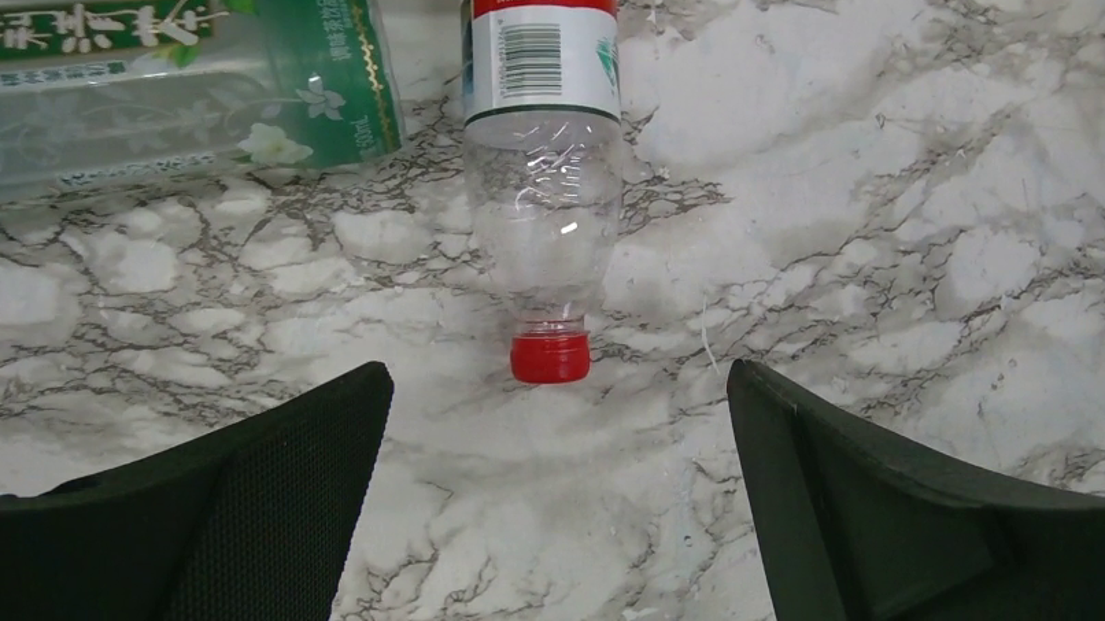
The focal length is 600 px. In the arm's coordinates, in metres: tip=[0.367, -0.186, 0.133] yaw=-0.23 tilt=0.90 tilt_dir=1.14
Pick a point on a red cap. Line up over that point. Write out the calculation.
Red cap: pixel (546, 357)
Spot straight below the gripper: (510, 347)
Error right in the picture ≈ 0.013 m
Error up in the picture ≈ -0.003 m
Picture right, in the arm's axes = (cos(yaw), sin(yaw)) = (cos(-0.23), sin(-0.23)) = (0.974, -0.228)
Picture up, in the arm's axes = (-sin(yaw), cos(yaw)) = (0.228, 0.974)
Move = error right × picture right + error up × picture up = 0.013 × (0.974, -0.228) + (-0.003) × (0.228, 0.974) = (0.012, -0.006) m
New position = tip + move = (0.367, -0.186) + (0.012, -0.006) = (0.379, -0.192) m
Distance to move = √(0.012² + (-0.006)²) = 0.013 m
Lined up before the move (within 0.02 m)? 0.013 < 0.02, so yes
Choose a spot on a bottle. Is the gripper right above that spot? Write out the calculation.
Bottle: pixel (539, 7)
Spot straight below the gripper: (510, 347)
Error right in the picture ≈ 0.006 m
Error up in the picture ≈ 0.122 m
Picture right, in the arm's axes = (cos(yaw), sin(yaw)) = (cos(-0.23), sin(-0.23)) = (0.974, -0.228)
Picture up, in the arm's axes = (-sin(yaw), cos(yaw)) = (0.228, 0.974)
Move = error right × picture right + error up × picture up = 0.006 × (0.974, -0.228) + 0.122 × (0.228, 0.974) = (0.034, 0.117) m
New position = tip + move = (0.367, -0.186) + (0.034, 0.117) = (0.401, -0.069) m
Distance to move = √(0.034² + 0.117²) = 0.122 m
Lined up (within 0.02 m)? 0.122 ≥ 0.02, so no
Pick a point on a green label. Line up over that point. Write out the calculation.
Green label: pixel (87, 28)
Spot straight below the gripper: (510, 347)
Error right in the picture ≈ -0.130 m
Error up in the picture ≈ 0.101 m
Picture right, in the arm's axes = (cos(yaw), sin(yaw)) = (cos(-0.23), sin(-0.23)) = (0.974, -0.228)
Picture up, in the arm's axes = (-sin(yaw), cos(yaw)) = (0.228, 0.974)
Move = error right × picture right + error up × picture up = -0.130 × (0.974, -0.228) + 0.101 × (0.228, 0.974) = (-0.104, 0.128) m
New position = tip + move = (0.367, -0.186) + (-0.104, 0.128) = (0.263, -0.058) m
Distance to move = √((-0.104)² + 0.128²) = 0.165 m
Lined up before the move (within 0.02 m)? 0.165 ≥ 0.02, so no
